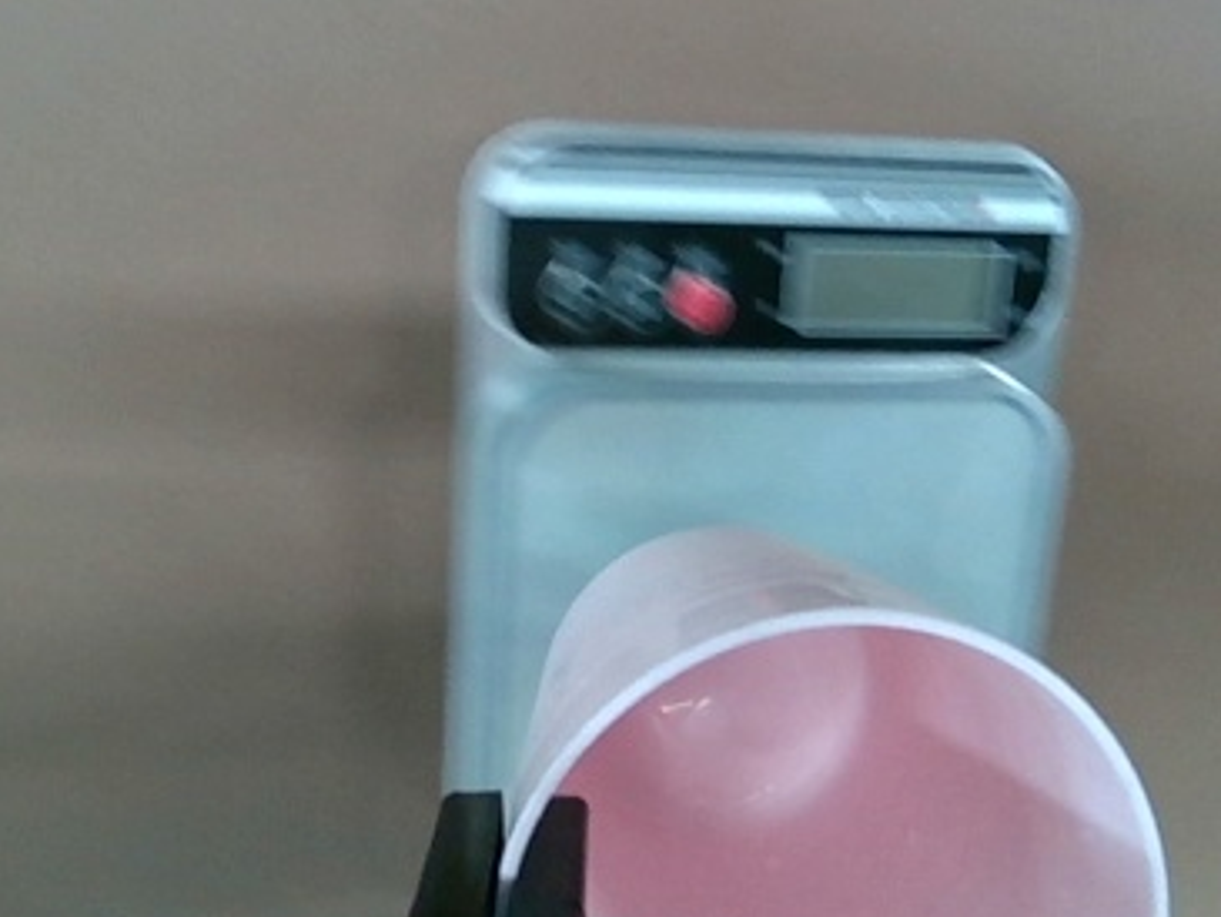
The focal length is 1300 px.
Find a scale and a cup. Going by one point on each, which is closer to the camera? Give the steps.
Scale: at (794, 336), depth ≈ 30.0 cm
Cup: at (844, 788), depth ≈ 22.3 cm
Compare the depths: 22.3 < 30.0
Answer: cup
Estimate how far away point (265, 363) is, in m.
0.305
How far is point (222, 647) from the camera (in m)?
0.322
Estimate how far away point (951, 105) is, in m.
0.320
